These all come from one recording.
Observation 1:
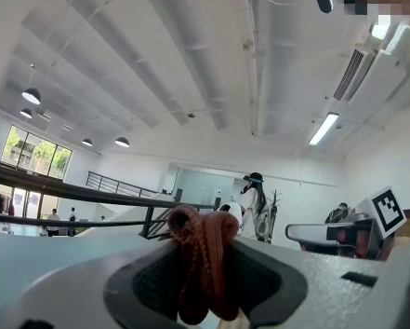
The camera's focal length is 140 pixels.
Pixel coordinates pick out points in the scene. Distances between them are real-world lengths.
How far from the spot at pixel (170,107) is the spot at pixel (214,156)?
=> approximately 2.13 metres
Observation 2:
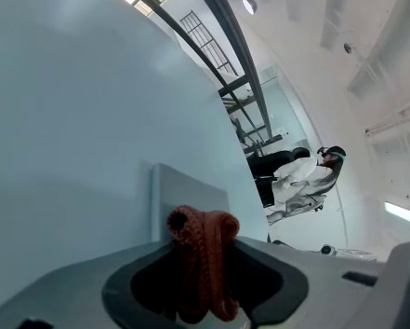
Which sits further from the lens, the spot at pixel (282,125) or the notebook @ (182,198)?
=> the spot at pixel (282,125)
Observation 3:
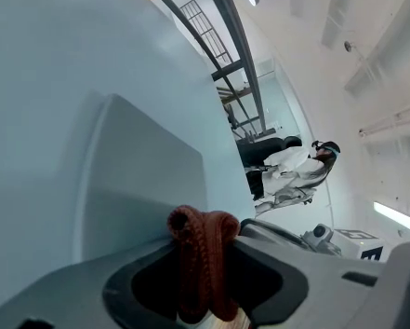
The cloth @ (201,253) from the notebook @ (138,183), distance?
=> approximately 0.07 metres
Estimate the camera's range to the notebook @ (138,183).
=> approximately 0.10 metres
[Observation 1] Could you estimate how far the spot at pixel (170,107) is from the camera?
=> approximately 4.26 metres
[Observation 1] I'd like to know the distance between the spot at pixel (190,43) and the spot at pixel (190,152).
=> approximately 3.24 metres
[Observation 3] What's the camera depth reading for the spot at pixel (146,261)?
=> approximately 0.06 metres
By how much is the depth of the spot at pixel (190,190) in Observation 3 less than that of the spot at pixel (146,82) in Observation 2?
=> 0.03 metres
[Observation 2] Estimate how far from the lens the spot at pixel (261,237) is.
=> approximately 0.43 metres
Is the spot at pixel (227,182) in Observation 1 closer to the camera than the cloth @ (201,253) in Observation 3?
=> no
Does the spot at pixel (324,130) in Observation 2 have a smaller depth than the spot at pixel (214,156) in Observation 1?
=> yes
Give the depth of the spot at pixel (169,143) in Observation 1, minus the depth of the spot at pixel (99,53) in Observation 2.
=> 5.06 metres
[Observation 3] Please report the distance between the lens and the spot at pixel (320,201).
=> approximately 2.97 metres
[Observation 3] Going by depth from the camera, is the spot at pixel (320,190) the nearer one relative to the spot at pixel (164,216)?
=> no
